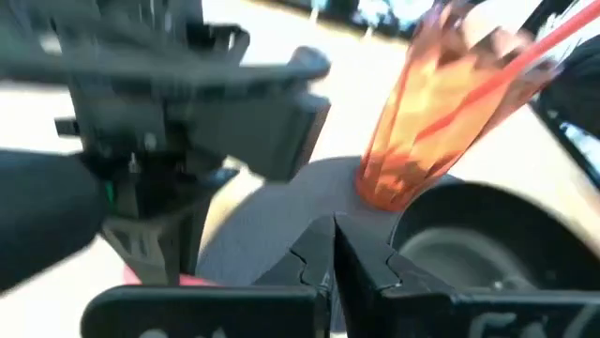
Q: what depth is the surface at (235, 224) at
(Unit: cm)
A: 24.5 cm
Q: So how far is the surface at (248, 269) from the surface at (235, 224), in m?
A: 0.039 m
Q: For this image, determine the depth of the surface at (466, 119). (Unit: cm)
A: 20.3 cm
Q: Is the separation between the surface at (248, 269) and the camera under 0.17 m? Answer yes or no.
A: No
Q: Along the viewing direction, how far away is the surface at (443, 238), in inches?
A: 11.1 in
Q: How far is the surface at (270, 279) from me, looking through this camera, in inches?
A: 2.4 in
